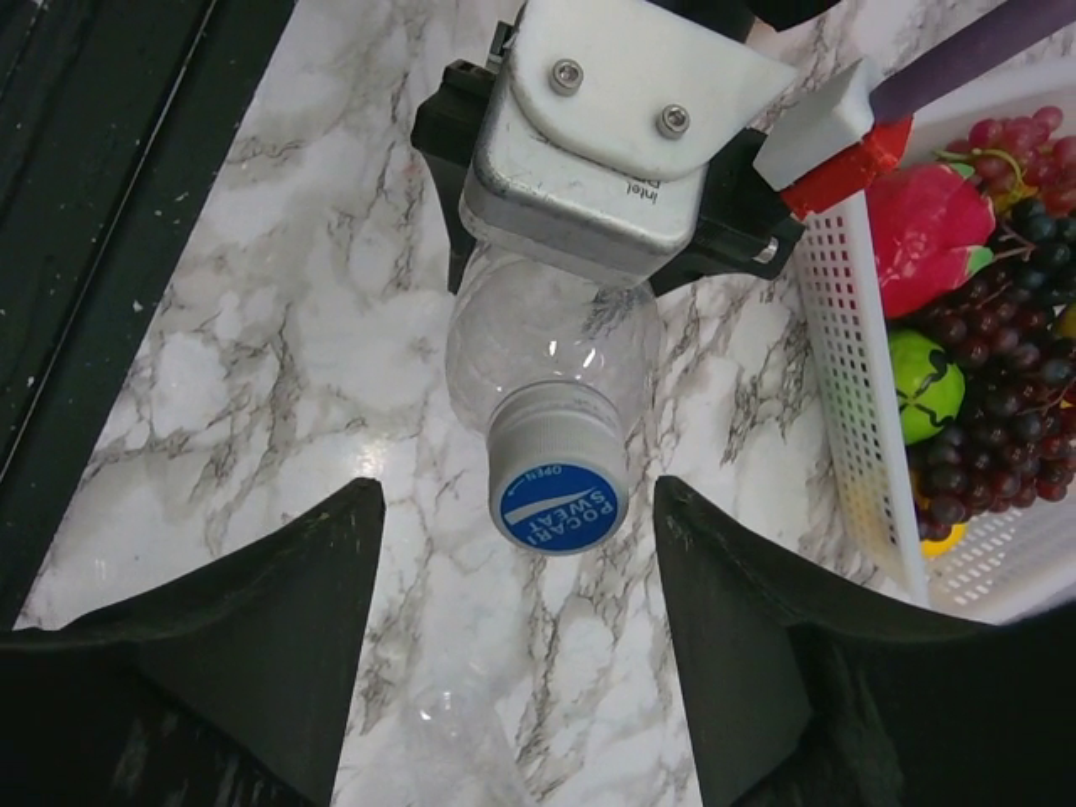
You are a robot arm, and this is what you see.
If a detector's box slid from the marble onto the cap near [555, 441] by mistake, did it slide right or left? Answer: right
If a photographer sorted just the cap near [555, 441] and the marble into near and far layers, would the cap near [555, 441] go in the background or the foreground? Answer: the foreground
Cutting a strip off one side of this photo to lose the cap near [555, 441] but keep the marble, which side should I cut, right or left? Answer: right
If an ultrasonic sensor beside the lens pinged both, which echo would return last: the bottle near [550, 357] or the marble? Answer: the marble
